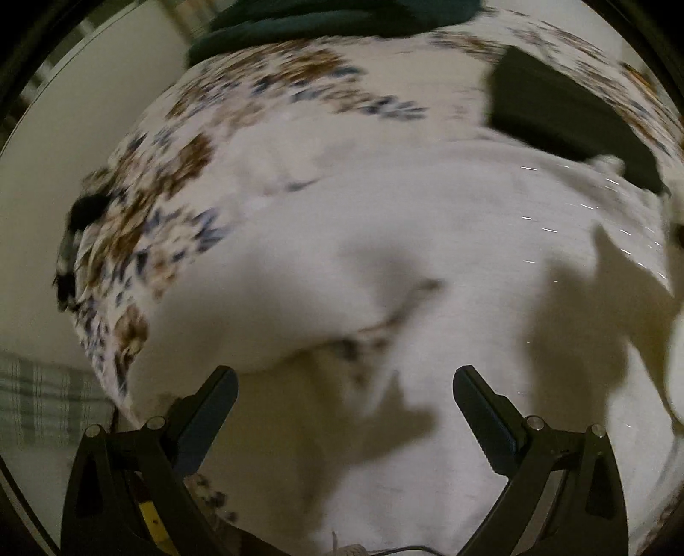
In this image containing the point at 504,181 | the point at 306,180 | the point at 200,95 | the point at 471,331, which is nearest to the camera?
the point at 471,331

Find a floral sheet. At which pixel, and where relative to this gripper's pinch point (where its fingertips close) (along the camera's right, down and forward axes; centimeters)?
(179,162), offset (-27.7, -24.7, 20.6)

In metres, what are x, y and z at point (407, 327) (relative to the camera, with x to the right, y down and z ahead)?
(0.047, 0.029, 0.191)

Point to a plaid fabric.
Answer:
(38, 402)

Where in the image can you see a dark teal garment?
[334, 16]

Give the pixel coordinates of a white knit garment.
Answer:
(427, 265)

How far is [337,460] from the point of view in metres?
0.177

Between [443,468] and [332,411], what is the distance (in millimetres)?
101

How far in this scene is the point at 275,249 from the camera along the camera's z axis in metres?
0.224

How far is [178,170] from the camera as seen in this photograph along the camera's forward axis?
12.98 inches

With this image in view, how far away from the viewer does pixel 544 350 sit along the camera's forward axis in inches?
6.40

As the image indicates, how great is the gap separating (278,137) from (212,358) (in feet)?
0.926

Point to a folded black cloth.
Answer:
[568, 111]

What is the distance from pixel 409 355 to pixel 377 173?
0.592 ft

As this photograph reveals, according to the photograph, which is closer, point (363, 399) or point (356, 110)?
point (363, 399)

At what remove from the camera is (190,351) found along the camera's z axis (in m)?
0.222

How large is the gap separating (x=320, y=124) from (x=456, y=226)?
0.731 ft

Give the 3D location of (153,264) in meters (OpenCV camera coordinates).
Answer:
(-0.258, -0.032, 0.282)

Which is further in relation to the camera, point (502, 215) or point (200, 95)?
point (200, 95)

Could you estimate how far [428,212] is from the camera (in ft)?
0.706

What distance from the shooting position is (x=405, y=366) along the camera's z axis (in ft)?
0.604

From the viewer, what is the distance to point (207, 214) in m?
0.282
